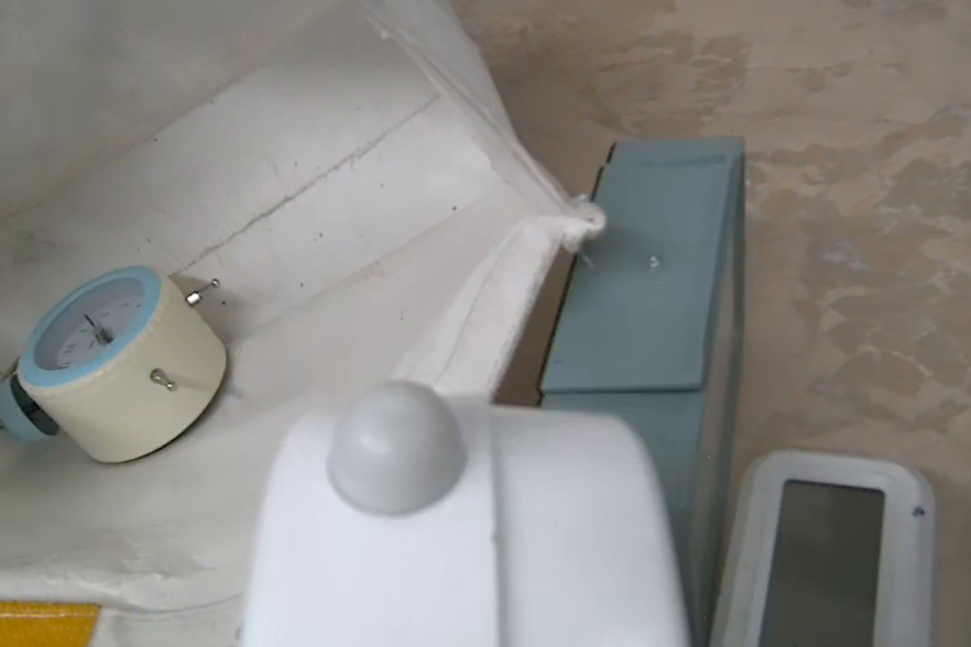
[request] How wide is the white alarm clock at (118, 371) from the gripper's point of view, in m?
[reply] 0.091 meters
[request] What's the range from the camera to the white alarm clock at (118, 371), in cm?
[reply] 33.8 centimeters
